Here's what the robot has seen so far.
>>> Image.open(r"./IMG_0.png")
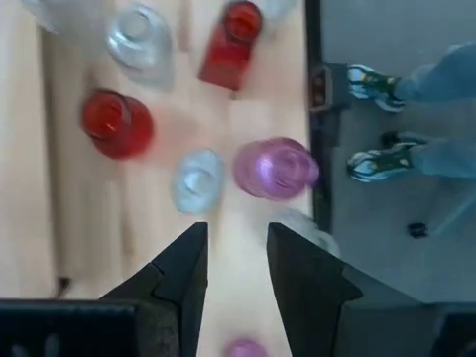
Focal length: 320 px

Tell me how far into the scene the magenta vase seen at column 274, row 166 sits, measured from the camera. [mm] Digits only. 286
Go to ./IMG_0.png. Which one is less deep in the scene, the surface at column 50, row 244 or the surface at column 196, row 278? surface at column 196, row 278
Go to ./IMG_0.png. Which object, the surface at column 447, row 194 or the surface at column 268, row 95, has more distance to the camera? surface at column 447, row 194
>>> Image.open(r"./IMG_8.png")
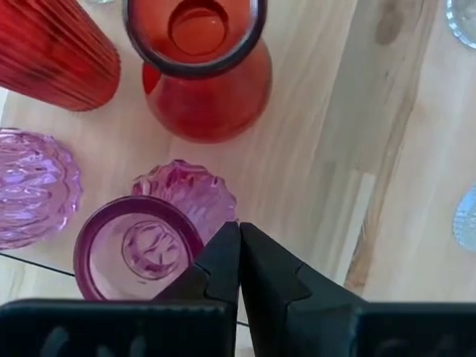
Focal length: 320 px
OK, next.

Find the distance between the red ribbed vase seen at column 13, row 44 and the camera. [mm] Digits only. 104
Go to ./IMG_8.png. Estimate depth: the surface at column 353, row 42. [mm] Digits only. 243
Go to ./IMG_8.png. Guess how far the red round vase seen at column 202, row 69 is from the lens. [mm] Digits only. 94
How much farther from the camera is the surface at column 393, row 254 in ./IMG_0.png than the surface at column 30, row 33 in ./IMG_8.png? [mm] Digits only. 1249
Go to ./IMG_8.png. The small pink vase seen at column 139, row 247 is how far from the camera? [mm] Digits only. 122
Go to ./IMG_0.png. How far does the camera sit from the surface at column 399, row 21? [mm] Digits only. 1375
